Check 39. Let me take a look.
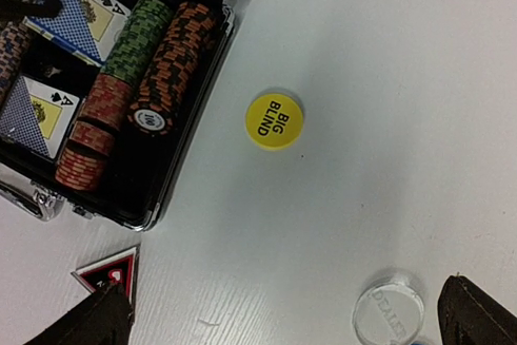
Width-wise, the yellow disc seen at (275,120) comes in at 4.9 centimeters.
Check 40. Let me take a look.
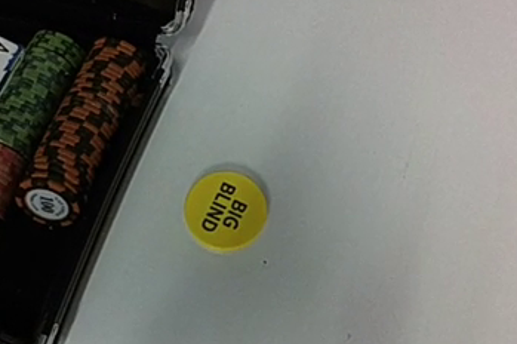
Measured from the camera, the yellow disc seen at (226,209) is 30.9 centimeters away.
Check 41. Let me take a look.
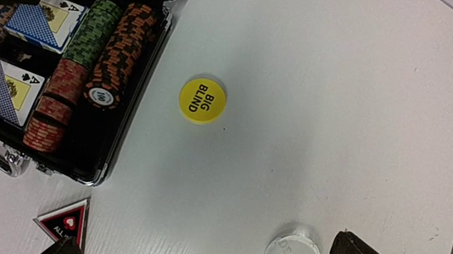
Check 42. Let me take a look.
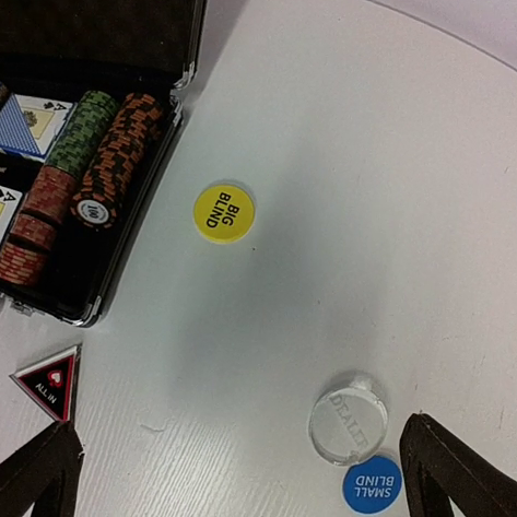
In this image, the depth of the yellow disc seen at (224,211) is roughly 30.8 centimeters.
